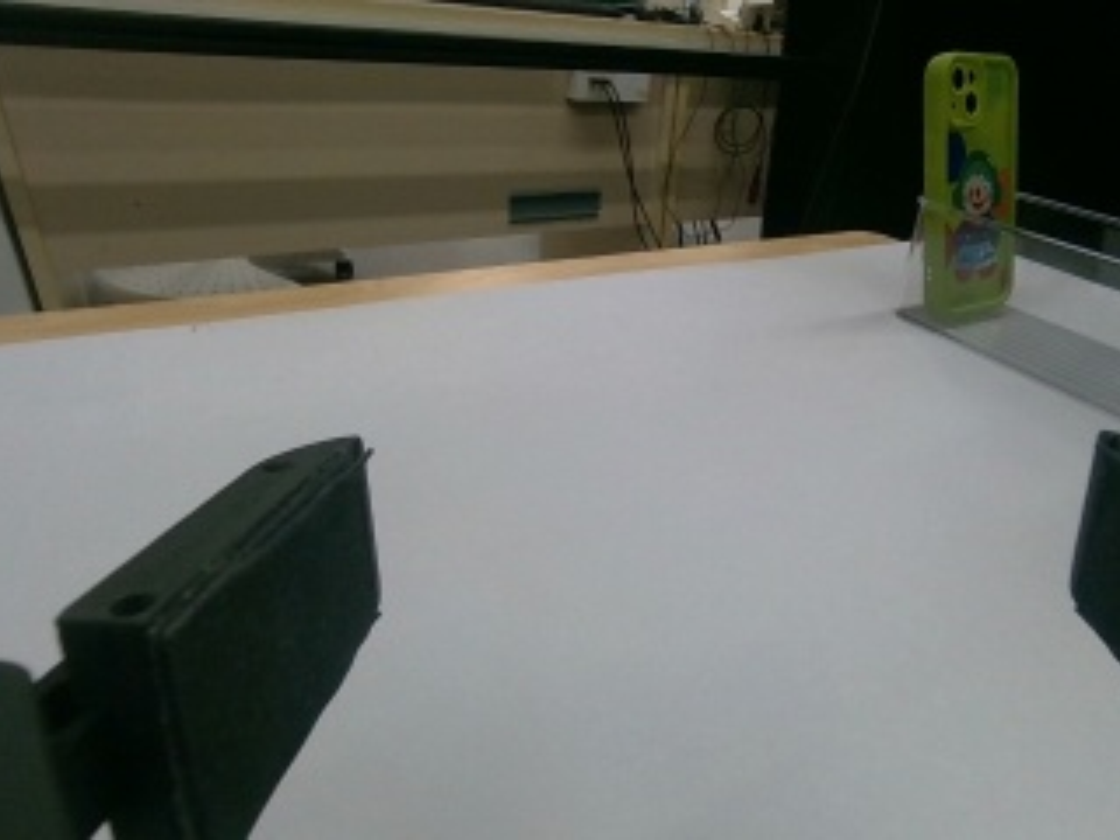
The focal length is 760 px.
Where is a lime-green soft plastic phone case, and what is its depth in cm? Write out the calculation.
Position in the image: (971, 85)
Edges: (966, 313), (972, 54)
Span in the image = sqrt((972 - 966)**2 + (313 - 54)**2) = 259 px
Actual span ~ 14.8 cm
Distance = focal length * actual span / span in the image = 760 * 14.8 / 259 = 43.4 cm
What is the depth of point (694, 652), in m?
0.215
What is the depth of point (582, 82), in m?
1.490
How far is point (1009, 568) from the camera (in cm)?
26.2
